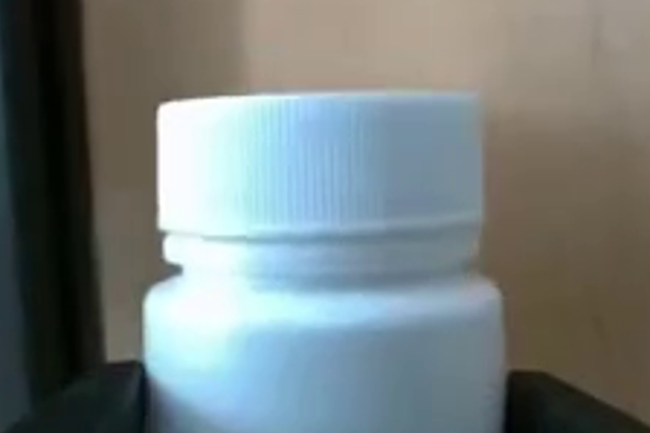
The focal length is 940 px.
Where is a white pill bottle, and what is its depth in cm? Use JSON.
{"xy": [329, 393], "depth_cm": 8.8}
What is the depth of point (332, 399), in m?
0.088
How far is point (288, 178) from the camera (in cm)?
8.8
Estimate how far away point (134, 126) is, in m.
0.132
